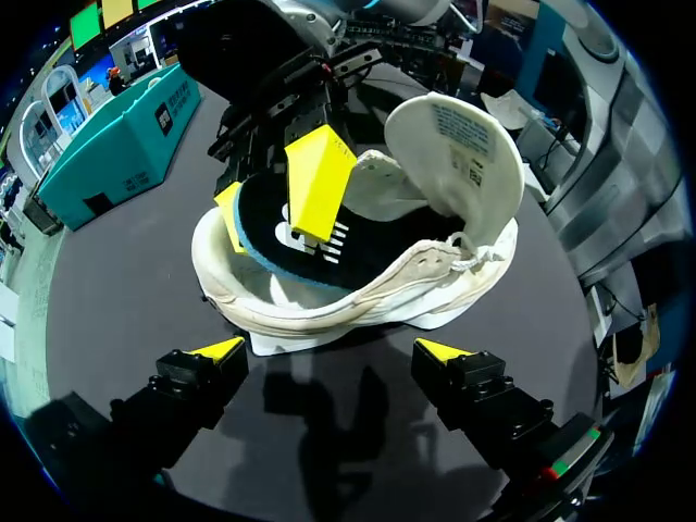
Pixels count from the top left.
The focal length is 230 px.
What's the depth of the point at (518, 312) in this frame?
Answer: Approximately 201 mm
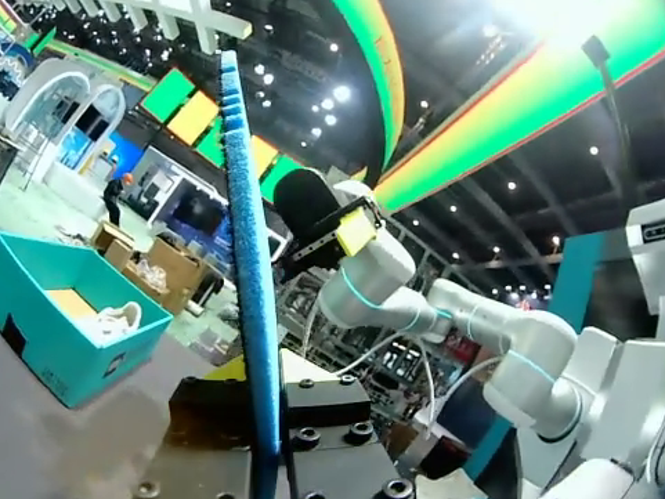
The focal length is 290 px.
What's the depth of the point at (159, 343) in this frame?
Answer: Approximately 735 mm
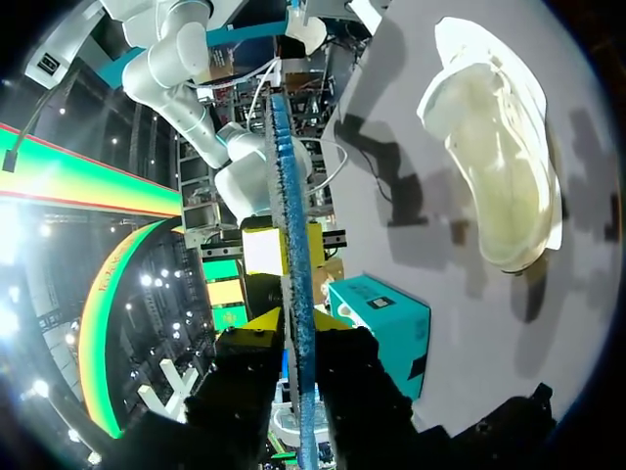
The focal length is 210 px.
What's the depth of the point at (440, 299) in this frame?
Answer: Approximately 321 mm
